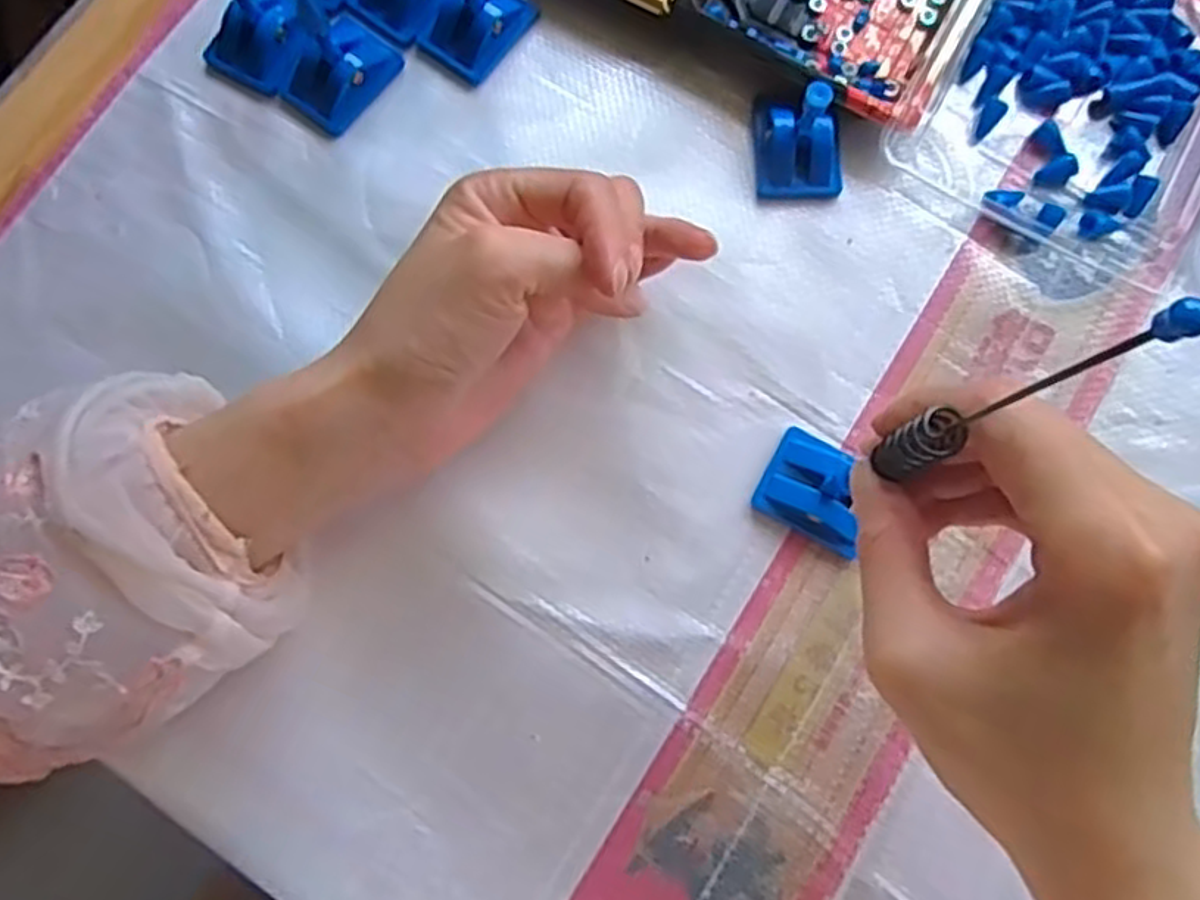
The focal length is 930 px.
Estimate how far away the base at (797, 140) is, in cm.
36.2
